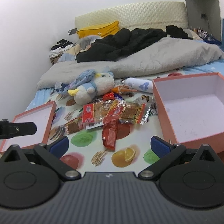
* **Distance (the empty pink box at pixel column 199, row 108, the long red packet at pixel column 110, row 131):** 377 mm.
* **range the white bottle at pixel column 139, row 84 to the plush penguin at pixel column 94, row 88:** 213 mm.
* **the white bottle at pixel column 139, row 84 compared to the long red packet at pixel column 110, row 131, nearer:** The long red packet.
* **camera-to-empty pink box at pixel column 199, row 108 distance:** 439 mm.
